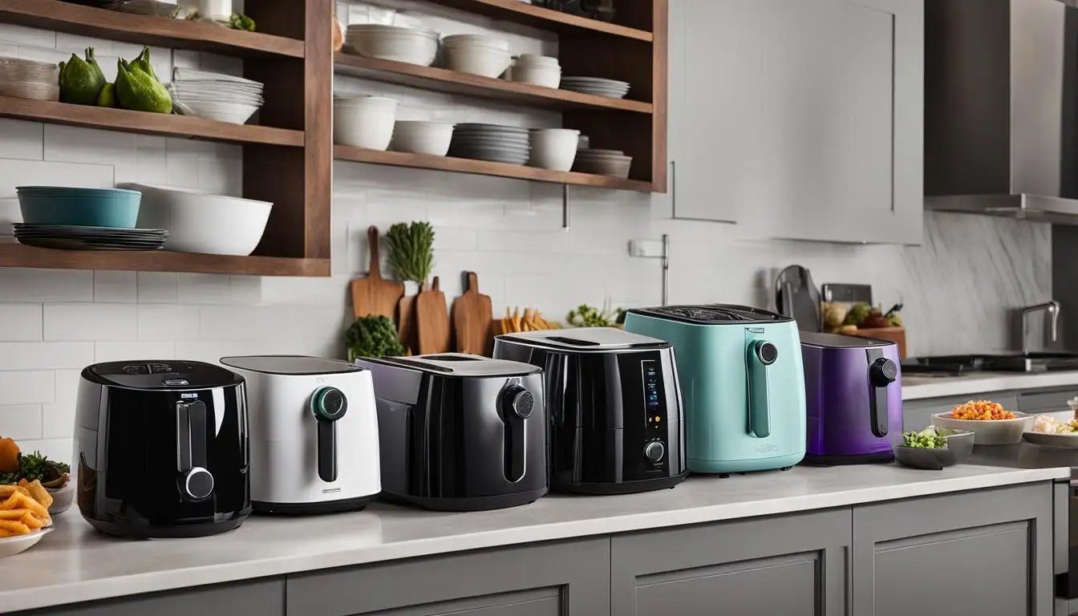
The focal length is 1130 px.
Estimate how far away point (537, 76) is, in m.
3.316
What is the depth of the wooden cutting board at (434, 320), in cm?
330.7
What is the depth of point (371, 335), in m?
3.129
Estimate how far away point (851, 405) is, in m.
2.410
